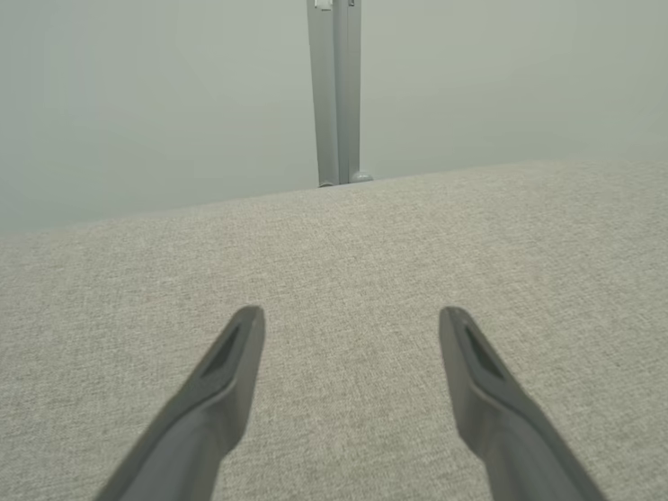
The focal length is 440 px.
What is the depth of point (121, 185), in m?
0.60
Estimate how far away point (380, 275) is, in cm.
24.2
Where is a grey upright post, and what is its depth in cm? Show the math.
Position in the image: (335, 85)
Opposite edges: (311, 87), (360, 85)
Size in pixels = √((360 − 311)² + (87 − 85)²) = 49 px
Actual size ≈ 7.1 cm
Distance from the camera = focal length × actual size ÷ size in pixels = 440 × 7.1 ÷ 49 = 63.8 cm
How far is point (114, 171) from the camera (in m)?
0.58
